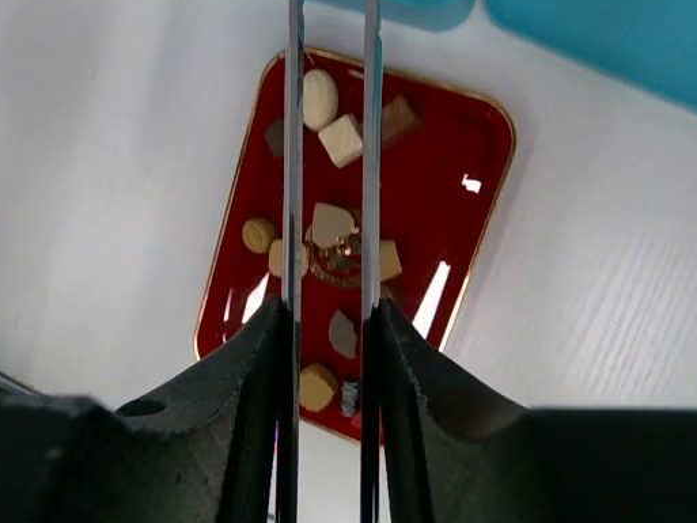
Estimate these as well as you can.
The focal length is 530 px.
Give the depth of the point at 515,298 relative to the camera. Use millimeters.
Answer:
340 mm.
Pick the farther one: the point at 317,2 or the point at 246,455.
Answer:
The point at 317,2.
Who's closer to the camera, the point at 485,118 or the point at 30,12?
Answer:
The point at 485,118.
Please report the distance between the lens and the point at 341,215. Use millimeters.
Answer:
346 mm.
